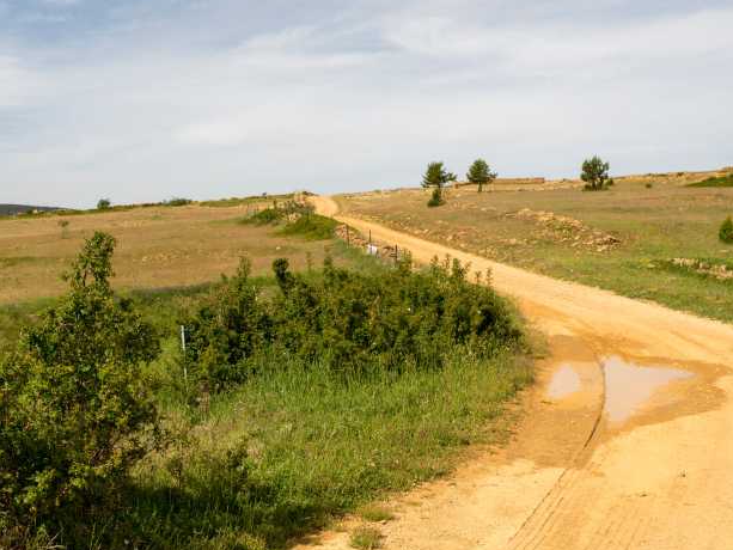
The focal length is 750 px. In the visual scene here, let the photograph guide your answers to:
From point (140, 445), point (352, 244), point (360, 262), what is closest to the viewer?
point (140, 445)

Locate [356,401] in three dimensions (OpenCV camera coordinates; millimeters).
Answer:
(-129, 1600, 9485)

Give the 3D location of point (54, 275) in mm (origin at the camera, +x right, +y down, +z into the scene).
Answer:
(-14354, 25, 33576)

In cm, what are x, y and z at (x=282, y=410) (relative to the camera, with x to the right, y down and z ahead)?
(-105, 171, 933)

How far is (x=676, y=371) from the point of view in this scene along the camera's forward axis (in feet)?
39.3

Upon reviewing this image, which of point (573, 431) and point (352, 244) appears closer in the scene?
point (573, 431)

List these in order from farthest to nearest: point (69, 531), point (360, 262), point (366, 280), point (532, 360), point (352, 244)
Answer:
1. point (352, 244)
2. point (360, 262)
3. point (366, 280)
4. point (532, 360)
5. point (69, 531)

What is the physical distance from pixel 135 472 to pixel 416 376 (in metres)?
5.25

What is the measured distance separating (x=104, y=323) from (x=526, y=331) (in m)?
10.4

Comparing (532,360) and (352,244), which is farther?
(352,244)

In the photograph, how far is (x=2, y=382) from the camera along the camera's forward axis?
5000mm

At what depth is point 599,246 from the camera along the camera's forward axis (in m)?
31.9

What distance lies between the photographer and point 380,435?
26.6 feet

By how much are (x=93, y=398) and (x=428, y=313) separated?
7892 mm

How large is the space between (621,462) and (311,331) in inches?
215

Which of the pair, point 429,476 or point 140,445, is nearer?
point 140,445

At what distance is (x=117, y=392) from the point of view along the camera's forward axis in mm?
5082

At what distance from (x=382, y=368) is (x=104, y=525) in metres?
6.21

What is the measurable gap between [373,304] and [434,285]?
1.60 meters

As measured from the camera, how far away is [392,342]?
38.1 ft

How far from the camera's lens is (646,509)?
644 cm

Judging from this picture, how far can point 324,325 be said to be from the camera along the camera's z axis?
38.7 feet

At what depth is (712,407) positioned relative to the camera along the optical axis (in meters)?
9.81
